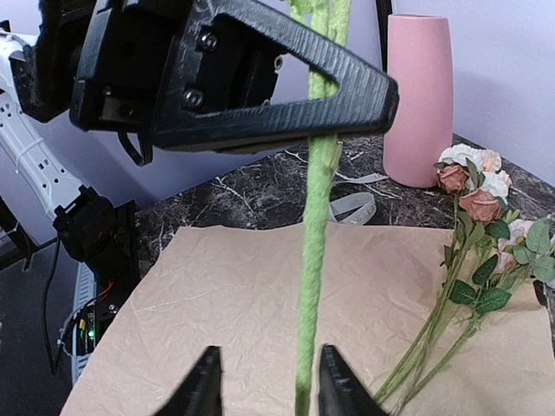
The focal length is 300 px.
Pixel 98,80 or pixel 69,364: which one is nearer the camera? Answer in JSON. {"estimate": "pixel 98,80"}
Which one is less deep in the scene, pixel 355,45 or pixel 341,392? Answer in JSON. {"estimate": "pixel 341,392"}
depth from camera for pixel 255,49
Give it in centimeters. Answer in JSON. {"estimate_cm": 10.8}
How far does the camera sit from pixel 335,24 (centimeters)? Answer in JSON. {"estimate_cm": 8.3}
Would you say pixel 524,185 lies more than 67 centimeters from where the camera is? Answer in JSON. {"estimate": false}
